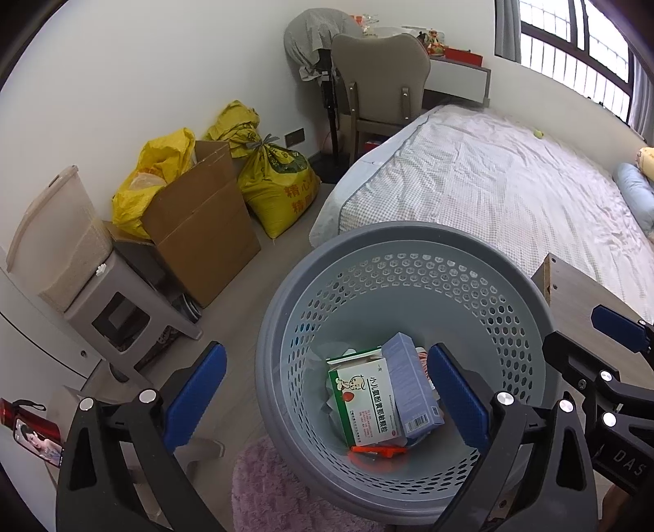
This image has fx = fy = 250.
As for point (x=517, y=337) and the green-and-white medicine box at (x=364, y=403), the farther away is the green-and-white medicine box at (x=364, y=403).
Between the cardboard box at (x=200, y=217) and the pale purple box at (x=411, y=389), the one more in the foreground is the pale purple box.
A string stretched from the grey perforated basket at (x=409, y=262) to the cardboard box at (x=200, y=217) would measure 74.7 cm.
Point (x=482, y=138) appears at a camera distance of 68.7 cm.
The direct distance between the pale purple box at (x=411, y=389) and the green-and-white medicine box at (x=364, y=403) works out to 6.5 cm.
